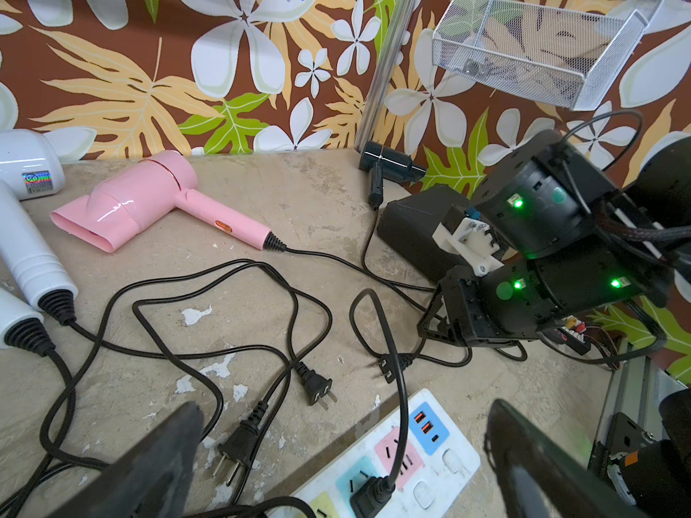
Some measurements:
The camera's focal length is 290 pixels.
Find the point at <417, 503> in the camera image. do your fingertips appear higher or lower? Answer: In the camera image, the fingertips appear higher than the point at <417, 503>.
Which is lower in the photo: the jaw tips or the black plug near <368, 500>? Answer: In the photo, the black plug near <368, 500> appears lower than the jaw tips.
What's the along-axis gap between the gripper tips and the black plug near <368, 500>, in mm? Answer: The black plug near <368, 500> is 50 mm ahead.
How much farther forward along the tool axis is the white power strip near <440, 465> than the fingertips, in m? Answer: Approximately 0.088 m.
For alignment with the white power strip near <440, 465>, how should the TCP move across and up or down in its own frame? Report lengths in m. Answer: You'd move 0.083 m right and 0.184 m down.
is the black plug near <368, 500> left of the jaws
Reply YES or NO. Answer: NO
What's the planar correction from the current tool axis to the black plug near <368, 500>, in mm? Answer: Shift 16 mm right and 156 mm down.
